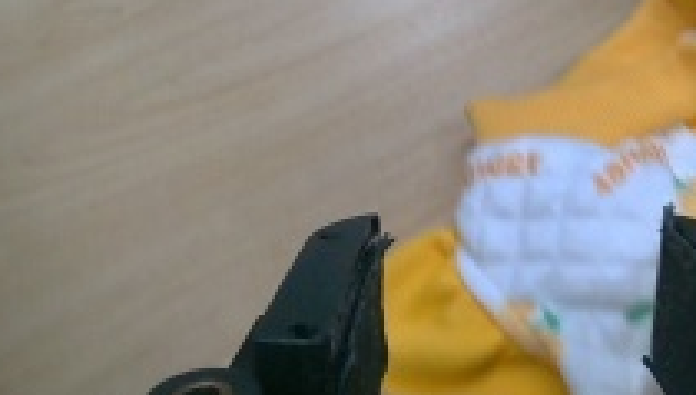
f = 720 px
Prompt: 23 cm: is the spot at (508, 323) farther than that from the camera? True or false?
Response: false

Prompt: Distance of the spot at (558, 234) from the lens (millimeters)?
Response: Seen from the camera, the spot at (558, 234) lies at a depth of 176 mm.

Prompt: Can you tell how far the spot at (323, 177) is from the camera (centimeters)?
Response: From the lens, the spot at (323, 177) is about 23 cm away.

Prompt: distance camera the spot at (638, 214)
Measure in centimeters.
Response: The distance from the camera to the spot at (638, 214) is 17 cm.

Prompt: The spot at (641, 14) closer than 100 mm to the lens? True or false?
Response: false

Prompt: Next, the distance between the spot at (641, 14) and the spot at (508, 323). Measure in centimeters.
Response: The distance of the spot at (641, 14) from the spot at (508, 323) is about 12 cm.

